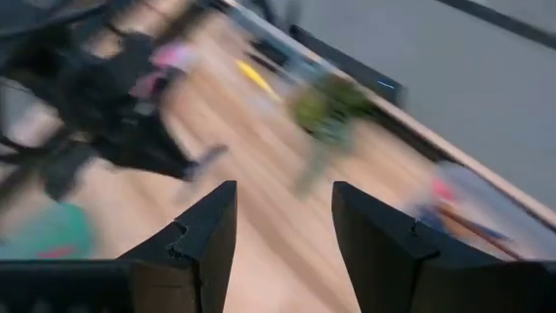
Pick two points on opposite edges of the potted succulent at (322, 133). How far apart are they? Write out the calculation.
Real span: about 12.6 cm
Edge pixels: (292, 101), (341, 154)
Span in pixels = sqrt((341 - 292)^2 + (154 - 101)^2) = 72 px
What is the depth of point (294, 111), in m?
0.51
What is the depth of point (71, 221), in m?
0.59
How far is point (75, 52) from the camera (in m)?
0.28
